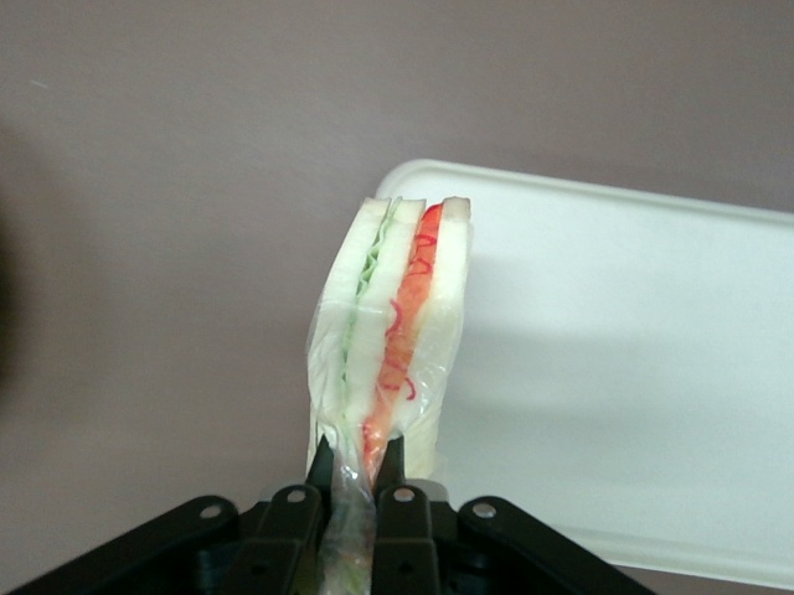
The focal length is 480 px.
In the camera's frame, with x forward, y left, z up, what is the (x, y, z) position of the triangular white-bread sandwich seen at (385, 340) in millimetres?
(152, 5, -11)
